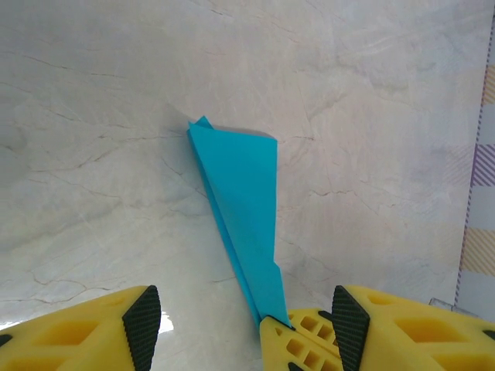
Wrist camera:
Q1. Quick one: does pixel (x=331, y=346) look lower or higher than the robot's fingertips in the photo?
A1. Lower.

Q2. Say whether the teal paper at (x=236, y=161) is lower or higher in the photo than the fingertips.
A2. Higher.

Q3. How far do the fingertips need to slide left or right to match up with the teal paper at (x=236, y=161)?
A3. 0.5 cm to the left.

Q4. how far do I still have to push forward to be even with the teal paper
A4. 12.8 cm.

